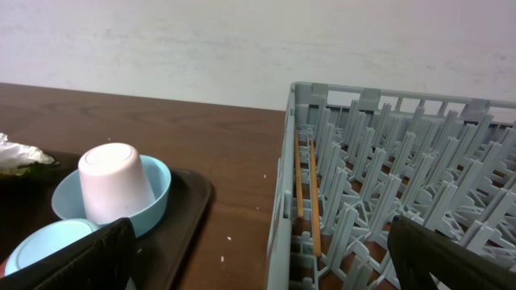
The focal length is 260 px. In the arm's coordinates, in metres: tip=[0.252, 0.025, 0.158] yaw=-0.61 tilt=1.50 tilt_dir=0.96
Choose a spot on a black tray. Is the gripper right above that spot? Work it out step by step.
Black tray: pixel (27, 214)
Going straight down, the gripper lands: below the image
Error right in the image ~ -0.267 m
Error up in the image ~ 0.159 m
Image right, in the arm's axes = (cos(yaw), sin(yaw)) = (cos(-0.61), sin(-0.61)) = (0.820, -0.573)
Image up, in the arm's axes = (-sin(yaw), cos(yaw)) = (0.573, 0.820)
Move = error right * image right + error up * image up = -0.267 * (0.820, -0.573) + 0.159 * (0.573, 0.820) = (-0.128, 0.283) m
Target = tip + move = (0.252, 0.025) + (-0.128, 0.283) = (0.124, 0.308) m
Length of the move = sqrt((-0.128)**2 + 0.283**2) = 0.311 m
Lined up (within 0.02 m)? 0.311 >= 0.02, so no
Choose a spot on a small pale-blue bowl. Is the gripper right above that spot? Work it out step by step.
Small pale-blue bowl: pixel (67, 197)
Going straight down, the gripper lands: below the image
Error right in the image ~ -0.200 m
Error up in the image ~ 0.147 m
Image right, in the arm's axes = (cos(yaw), sin(yaw)) = (cos(-0.61), sin(-0.61)) = (0.820, -0.573)
Image up, in the arm's axes = (-sin(yaw), cos(yaw)) = (0.573, 0.820)
Move = error right * image right + error up * image up = -0.200 * (0.820, -0.573) + 0.147 * (0.573, 0.820) = (-0.080, 0.235) m
Target = tip + move = (0.252, 0.025) + (-0.080, 0.235) = (0.172, 0.260) m
Length of the move = sqrt((-0.080)**2 + 0.235**2) = 0.248 m
Lined up (within 0.02 m)? 0.248 >= 0.02, so no
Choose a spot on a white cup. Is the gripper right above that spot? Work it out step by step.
White cup: pixel (115, 185)
Going straight down, the gripper lands: below the image
Error right in the image ~ -0.134 m
Error up in the image ~ 0.132 m
Image right, in the arm's axes = (cos(yaw), sin(yaw)) = (cos(-0.61), sin(-0.61)) = (0.820, -0.573)
Image up, in the arm's axes = (-sin(yaw), cos(yaw)) = (0.573, 0.820)
Move = error right * image right + error up * image up = -0.134 * (0.820, -0.573) + 0.132 * (0.573, 0.820) = (-0.034, 0.185) m
Target = tip + move = (0.252, 0.025) + (-0.034, 0.185) = (0.218, 0.210) m
Length of the move = sqrt((-0.034)**2 + 0.185**2) = 0.188 m
Lined up (within 0.02 m)? 0.188 >= 0.02, so no
